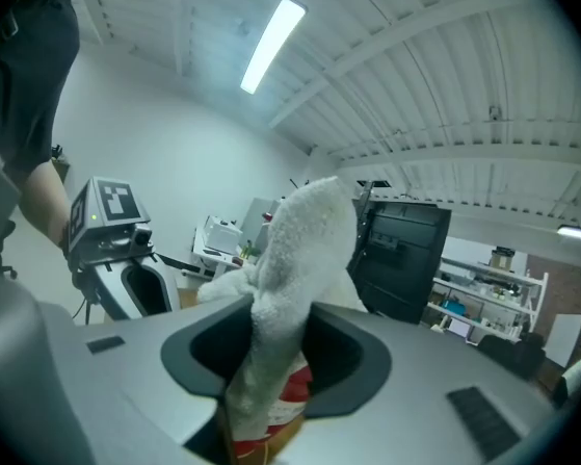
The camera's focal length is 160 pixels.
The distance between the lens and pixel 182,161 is 175.9 cm.
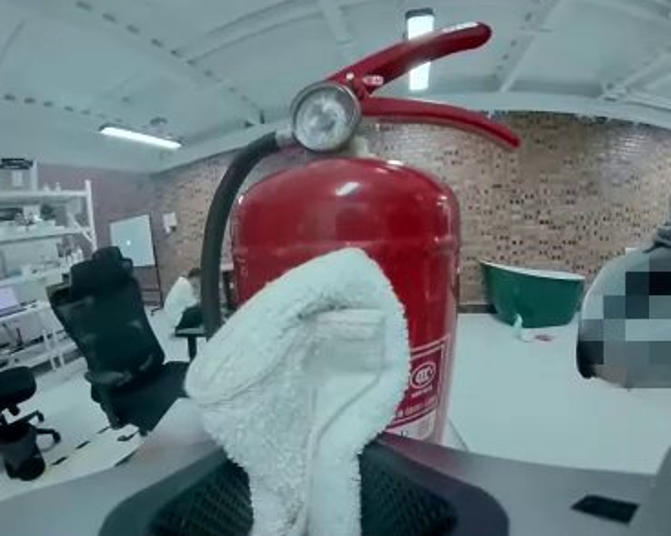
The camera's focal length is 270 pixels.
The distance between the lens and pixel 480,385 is 179.0 cm.
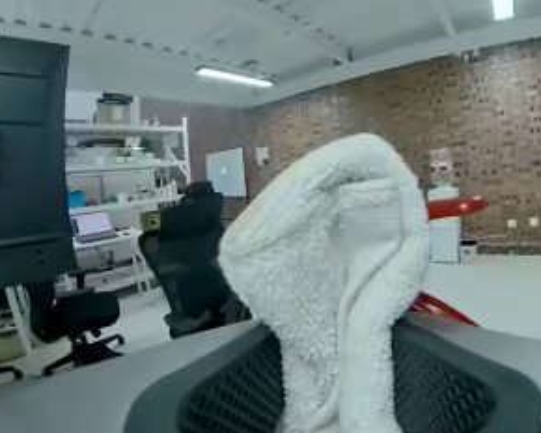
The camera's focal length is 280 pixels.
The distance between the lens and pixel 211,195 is 314.7 cm.
